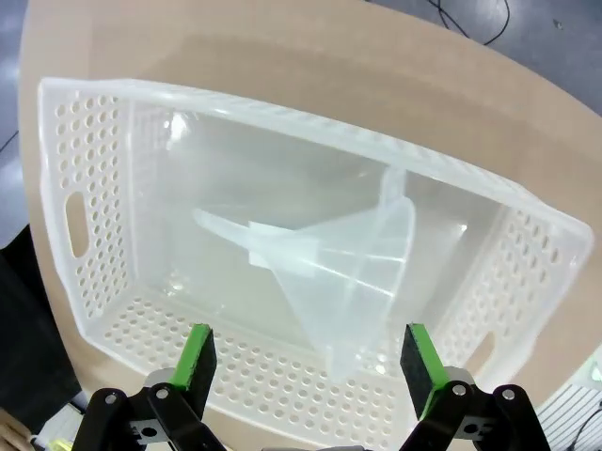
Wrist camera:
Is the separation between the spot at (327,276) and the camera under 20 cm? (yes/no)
No.
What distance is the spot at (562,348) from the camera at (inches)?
About 8.4 in.
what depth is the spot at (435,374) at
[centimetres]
About 9.8 cm.
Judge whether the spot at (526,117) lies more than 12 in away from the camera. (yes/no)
No.
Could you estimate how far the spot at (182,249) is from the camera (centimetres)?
About 26.1 cm.
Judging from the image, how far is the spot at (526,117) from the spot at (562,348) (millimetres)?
About 193 mm.
